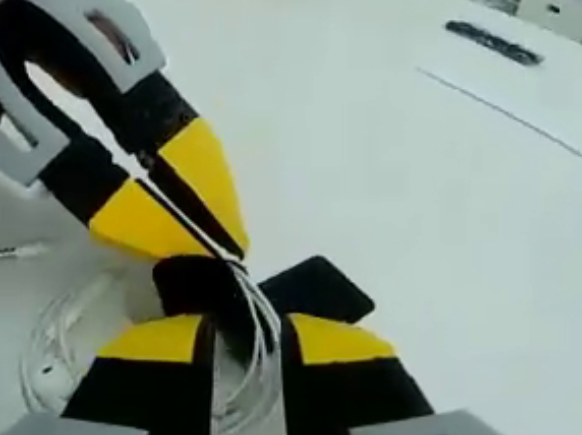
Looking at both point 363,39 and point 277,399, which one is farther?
point 363,39

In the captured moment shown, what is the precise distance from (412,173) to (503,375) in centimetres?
13.9

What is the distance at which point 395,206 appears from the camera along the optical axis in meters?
0.23

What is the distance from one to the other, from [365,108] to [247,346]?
0.738ft

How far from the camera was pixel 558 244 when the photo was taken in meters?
0.22

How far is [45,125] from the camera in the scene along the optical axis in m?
0.12

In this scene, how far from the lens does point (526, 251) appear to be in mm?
212

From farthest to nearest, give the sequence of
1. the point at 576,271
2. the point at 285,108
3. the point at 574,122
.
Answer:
the point at 574,122, the point at 285,108, the point at 576,271

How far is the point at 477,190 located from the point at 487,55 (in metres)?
0.35

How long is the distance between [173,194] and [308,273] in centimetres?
6.6

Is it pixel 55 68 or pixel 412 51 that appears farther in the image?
pixel 412 51

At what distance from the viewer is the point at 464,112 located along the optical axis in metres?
0.34

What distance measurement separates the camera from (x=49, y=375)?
128 mm

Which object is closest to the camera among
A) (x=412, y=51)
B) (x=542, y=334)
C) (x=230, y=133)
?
(x=542, y=334)

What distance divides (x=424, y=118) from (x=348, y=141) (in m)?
0.09

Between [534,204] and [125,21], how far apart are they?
25.5 centimetres

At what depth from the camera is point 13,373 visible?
0.12m

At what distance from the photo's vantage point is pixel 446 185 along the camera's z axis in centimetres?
25.0

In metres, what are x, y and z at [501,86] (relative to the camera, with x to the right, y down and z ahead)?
(0.234, -0.132, 0.414)

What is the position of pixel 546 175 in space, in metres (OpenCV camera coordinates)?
(0.190, -0.022, 0.278)

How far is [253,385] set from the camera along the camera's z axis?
0.469 feet

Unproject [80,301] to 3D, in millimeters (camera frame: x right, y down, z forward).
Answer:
(-81, 36, 153)

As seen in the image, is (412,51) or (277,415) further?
(412,51)
